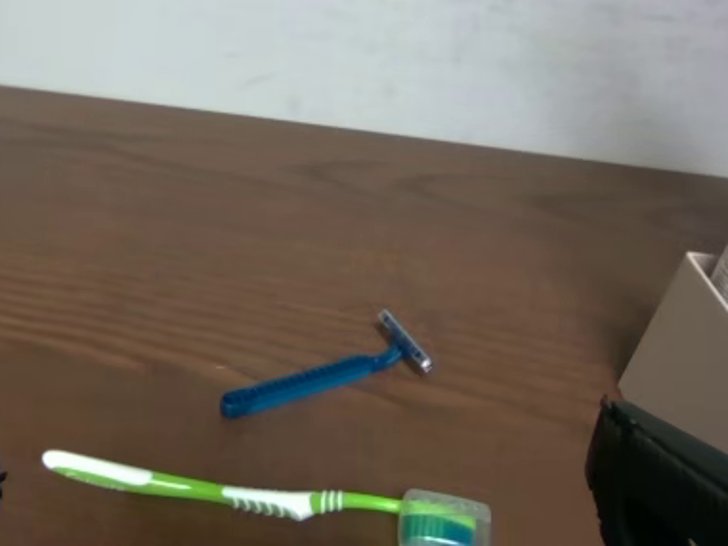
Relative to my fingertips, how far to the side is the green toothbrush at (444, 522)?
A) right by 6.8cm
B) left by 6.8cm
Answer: A) right by 6.8cm
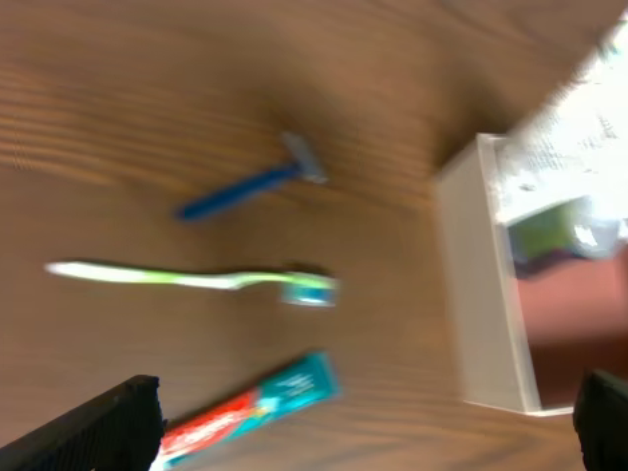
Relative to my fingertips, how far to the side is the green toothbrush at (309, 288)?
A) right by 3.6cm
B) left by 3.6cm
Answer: B) left by 3.6cm
